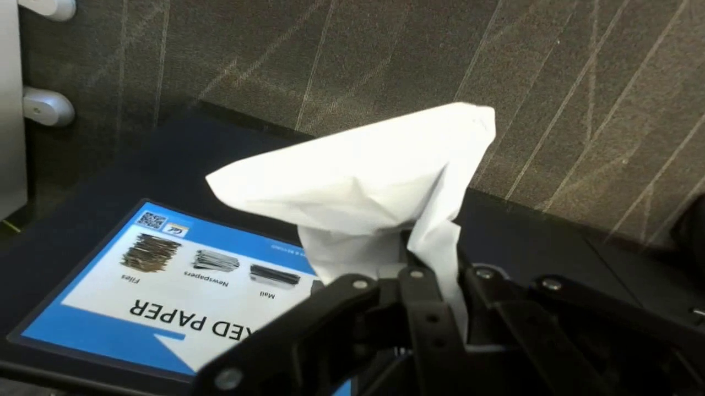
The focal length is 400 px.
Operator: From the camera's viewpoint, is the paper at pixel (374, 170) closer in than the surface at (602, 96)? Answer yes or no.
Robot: yes
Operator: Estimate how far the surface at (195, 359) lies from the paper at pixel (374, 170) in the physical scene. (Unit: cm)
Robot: about 29.3cm
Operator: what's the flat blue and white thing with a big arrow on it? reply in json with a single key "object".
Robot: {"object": "paper recycling sign"}
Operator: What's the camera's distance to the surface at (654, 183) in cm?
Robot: about 97.1cm
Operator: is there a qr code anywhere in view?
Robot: yes, there's one on the label
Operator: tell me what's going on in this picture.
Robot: a black gripper is holding a crumpled white sheet, maybe paper or tissue, over a black surface with a blue and white recycling sign for mixed paper. the sign appears upside down and has pictures of files, newspapers and mail. behind it there's a dark carpet with thin light lines, and part of something pale with rounded feet or wheels at the left edge.
